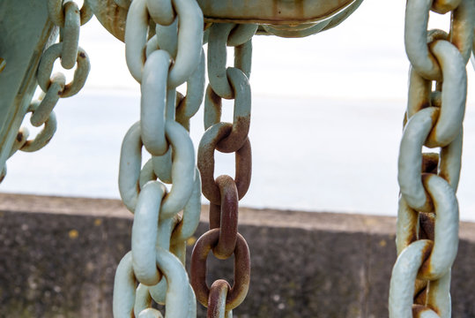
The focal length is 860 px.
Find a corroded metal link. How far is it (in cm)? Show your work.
Location: (449, 94)
Edges: (446, 145), (451, 44)
Span in pixels = √((451 - 446)² + (145 - 44)²) = 101 px
Physical span ≈ 10.3 cm
Distance from the camera = focal length × physical span / span in pixels = 860 × 10.3 / 101 = 87.7 cm
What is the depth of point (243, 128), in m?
1.146
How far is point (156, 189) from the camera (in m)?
0.866
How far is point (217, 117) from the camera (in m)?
1.194
